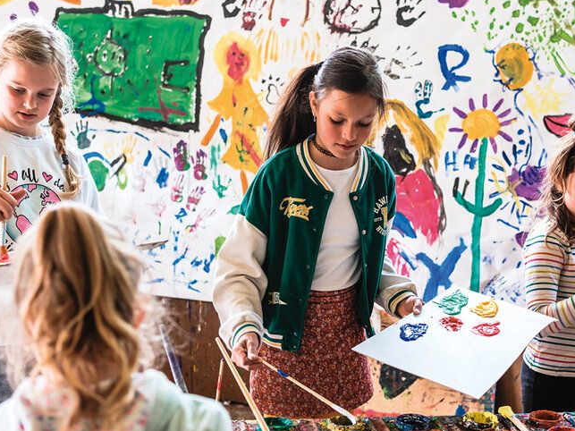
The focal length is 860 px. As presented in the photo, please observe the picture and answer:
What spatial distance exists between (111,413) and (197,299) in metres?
2.72

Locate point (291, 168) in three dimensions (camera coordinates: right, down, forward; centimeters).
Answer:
(1, -11, 208)

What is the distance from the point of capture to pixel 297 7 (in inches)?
135

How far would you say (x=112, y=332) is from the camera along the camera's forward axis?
3.44 feet

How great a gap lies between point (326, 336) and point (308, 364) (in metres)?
0.08

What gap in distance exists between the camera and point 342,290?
2.11 metres

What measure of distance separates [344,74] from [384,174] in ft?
1.01

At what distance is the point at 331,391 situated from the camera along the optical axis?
82.6 inches

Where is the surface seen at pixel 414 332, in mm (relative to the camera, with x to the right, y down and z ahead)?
(306, 281, 2068)

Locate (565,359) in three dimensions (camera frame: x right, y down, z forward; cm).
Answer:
(75, 39, 228)

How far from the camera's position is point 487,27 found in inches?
126

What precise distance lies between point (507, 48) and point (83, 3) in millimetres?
1799

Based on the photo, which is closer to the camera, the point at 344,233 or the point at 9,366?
the point at 9,366

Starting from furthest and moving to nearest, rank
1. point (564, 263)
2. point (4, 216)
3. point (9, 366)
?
point (564, 263) > point (4, 216) > point (9, 366)

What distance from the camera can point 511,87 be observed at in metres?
3.19

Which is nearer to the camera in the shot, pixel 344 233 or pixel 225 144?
pixel 344 233

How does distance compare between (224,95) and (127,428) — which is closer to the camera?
(127,428)

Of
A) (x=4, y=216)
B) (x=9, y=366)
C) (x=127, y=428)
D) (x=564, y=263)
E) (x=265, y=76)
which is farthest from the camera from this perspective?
(x=265, y=76)

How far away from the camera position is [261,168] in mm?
2125

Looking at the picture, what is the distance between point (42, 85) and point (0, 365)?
666 millimetres

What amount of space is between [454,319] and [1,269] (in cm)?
108

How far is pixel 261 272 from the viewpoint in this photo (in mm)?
2047

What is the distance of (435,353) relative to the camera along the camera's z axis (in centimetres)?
199
